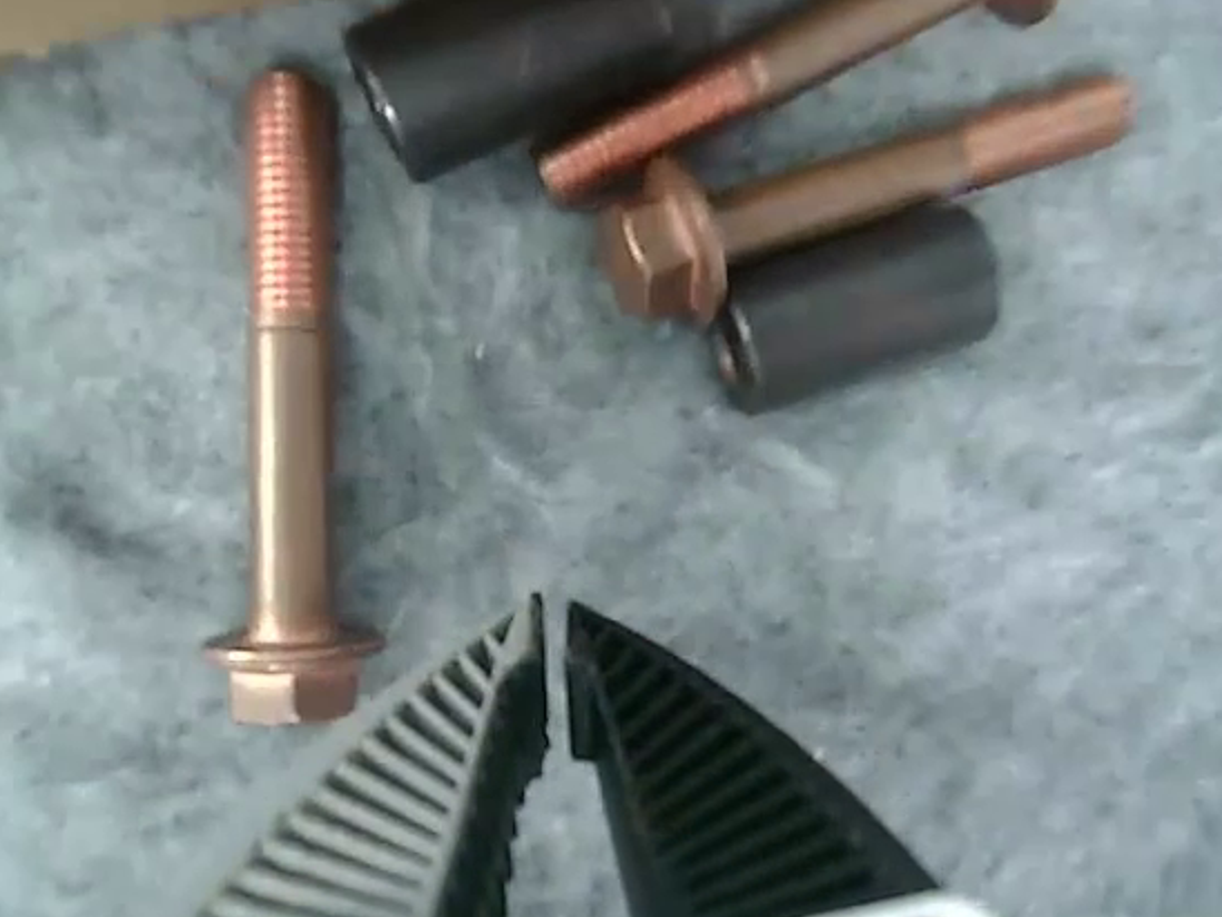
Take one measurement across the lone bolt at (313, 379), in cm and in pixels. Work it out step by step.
Actual size ≈ 7.2 cm
Endpoints: (288, 723), (334, 95)
Apparent size = √((334 − 288)² + (723 − 95)²) = 630 px
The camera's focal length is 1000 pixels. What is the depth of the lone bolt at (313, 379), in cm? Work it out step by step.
Distance = focal length × actual size / apparent size = 1000 × 7.2 / 630 = 11.4 cm
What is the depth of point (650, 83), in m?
0.12
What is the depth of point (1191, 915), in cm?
14.2
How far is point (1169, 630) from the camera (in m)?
0.14
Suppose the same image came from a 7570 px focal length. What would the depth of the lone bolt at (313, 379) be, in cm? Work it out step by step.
Distance = focal length × actual size / apparent size = 7570 × 7.2 / 630 = 86.5 cm
